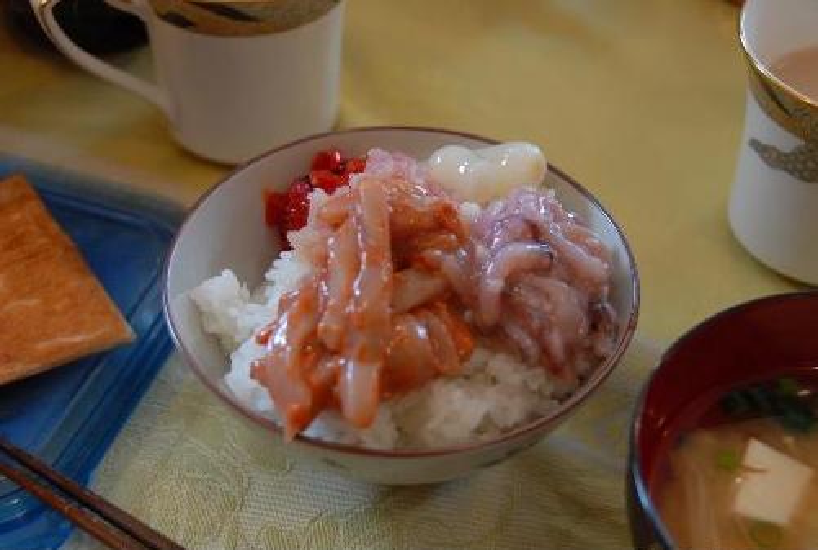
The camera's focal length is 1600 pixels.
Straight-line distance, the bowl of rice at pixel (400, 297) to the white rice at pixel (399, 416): 3cm.
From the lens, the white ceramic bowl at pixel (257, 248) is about 44cm away.
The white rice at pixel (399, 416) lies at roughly 39cm from the camera.
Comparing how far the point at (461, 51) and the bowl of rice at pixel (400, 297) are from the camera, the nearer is the bowl of rice at pixel (400, 297).
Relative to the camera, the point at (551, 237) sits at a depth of 39cm.
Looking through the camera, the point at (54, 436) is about 41cm away.
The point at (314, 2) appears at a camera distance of 46cm.
